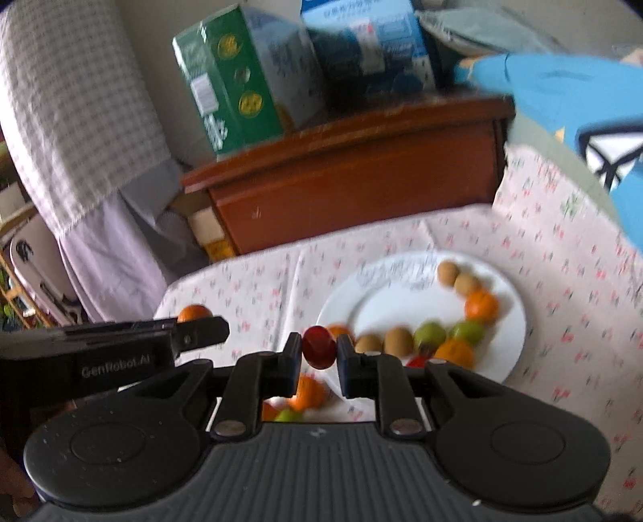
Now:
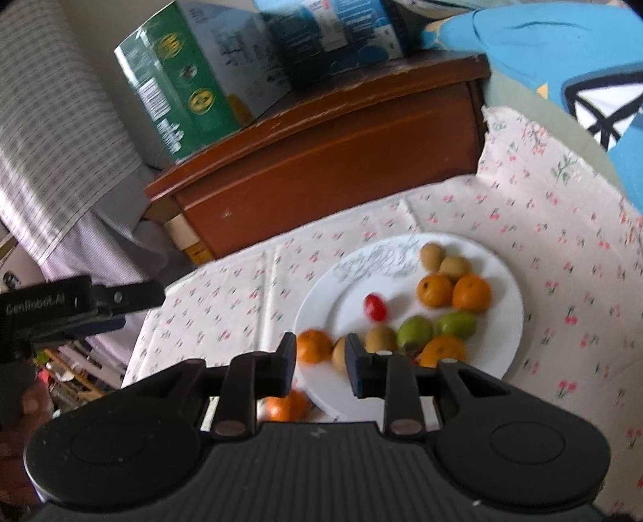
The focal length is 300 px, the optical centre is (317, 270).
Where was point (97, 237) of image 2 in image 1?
[120, 220]
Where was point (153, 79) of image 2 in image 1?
[205, 76]
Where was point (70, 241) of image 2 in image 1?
[92, 220]
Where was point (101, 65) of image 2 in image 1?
[143, 53]
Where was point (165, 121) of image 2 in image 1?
[211, 117]
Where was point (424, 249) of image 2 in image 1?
[441, 265]
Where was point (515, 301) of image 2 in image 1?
[519, 317]
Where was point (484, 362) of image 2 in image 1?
[487, 367]
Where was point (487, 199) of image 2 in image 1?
[500, 228]
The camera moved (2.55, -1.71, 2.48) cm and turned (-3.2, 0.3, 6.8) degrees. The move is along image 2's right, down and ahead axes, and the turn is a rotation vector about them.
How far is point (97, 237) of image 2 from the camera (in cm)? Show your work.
Match in image 1: (120, 220)
Lens distortion: too large to triangulate
Estimated depth ≈ 48.7 cm
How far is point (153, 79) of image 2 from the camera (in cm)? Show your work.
Match in image 1: (205, 76)
Lens distortion: too large to triangulate
Estimated depth ≈ 27.1 cm
